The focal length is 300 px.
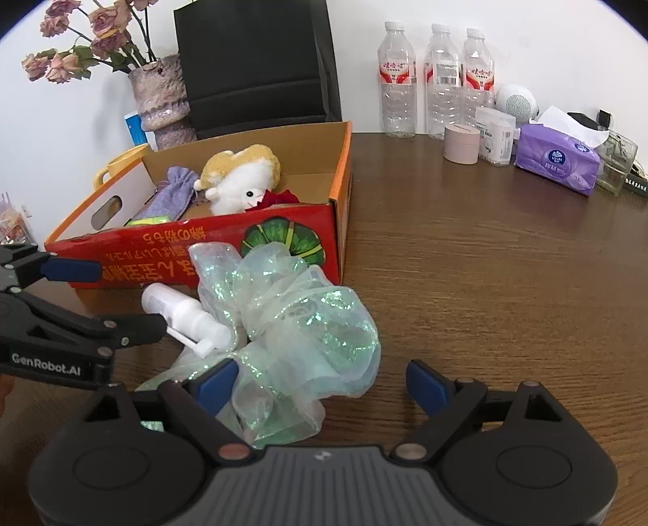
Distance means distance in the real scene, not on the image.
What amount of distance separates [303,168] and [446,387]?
350 millimetres

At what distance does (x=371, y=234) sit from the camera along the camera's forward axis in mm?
268

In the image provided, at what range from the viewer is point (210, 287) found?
176 mm

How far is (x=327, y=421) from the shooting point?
0.15 m

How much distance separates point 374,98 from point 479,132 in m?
0.23

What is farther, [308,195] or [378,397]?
[308,195]

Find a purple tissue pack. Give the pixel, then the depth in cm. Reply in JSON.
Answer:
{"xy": [557, 162], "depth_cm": 30.9}

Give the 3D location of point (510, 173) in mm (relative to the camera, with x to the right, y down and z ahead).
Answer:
(271, -172, 352)

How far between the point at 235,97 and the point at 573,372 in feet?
1.83

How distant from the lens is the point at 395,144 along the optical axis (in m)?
0.46

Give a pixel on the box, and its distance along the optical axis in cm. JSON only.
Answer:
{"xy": [162, 251], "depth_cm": 20.9}

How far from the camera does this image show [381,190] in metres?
0.33

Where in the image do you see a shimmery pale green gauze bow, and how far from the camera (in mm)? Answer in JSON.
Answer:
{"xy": [300, 324], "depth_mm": 137}

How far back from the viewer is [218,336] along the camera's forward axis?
0.16 m

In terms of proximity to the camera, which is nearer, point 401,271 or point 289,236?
point 289,236

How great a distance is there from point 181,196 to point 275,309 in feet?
0.97

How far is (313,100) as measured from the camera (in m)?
0.39

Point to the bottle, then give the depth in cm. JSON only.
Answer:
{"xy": [182, 312], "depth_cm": 17.3}

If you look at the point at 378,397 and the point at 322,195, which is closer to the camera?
the point at 378,397

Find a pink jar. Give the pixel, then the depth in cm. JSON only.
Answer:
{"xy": [462, 144], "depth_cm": 36.0}

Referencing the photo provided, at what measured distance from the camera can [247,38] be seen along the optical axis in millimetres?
330

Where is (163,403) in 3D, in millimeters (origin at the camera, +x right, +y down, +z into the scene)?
(-46, 32, 74)
